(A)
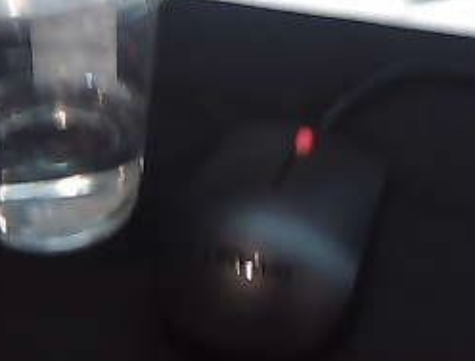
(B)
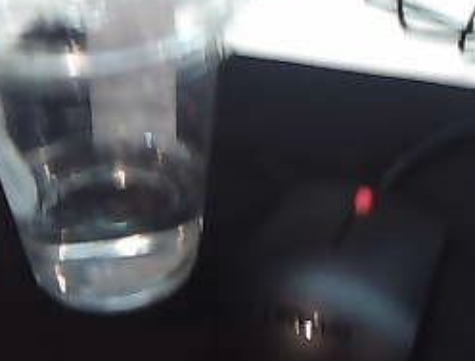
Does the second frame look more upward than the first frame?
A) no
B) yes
B

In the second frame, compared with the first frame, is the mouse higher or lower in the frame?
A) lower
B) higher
A

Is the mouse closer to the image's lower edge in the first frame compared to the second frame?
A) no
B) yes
A

